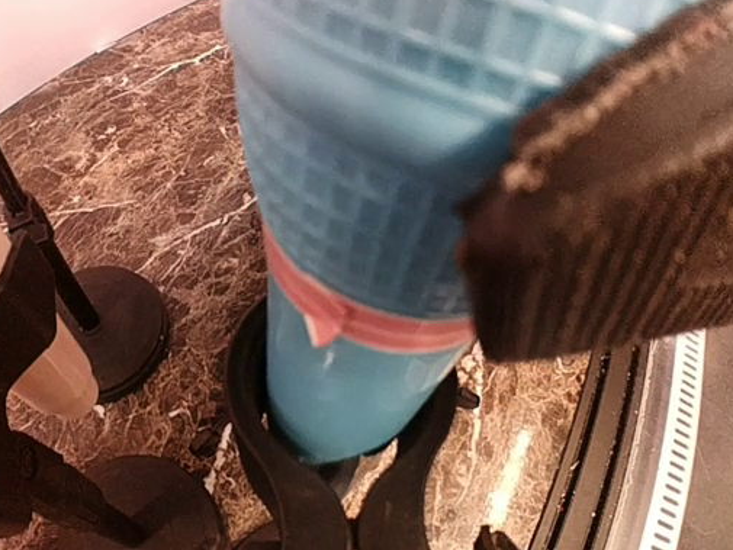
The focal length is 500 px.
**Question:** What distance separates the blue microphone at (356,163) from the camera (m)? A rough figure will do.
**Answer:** 0.03 meters

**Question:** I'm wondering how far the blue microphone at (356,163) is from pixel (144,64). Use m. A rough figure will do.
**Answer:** 0.67 meters

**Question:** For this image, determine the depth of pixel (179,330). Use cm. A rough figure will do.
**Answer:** 35 centimeters

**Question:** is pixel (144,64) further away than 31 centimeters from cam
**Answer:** Yes

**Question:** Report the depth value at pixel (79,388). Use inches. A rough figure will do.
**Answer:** 7 inches

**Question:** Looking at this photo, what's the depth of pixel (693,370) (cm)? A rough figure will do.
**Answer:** 40 centimeters

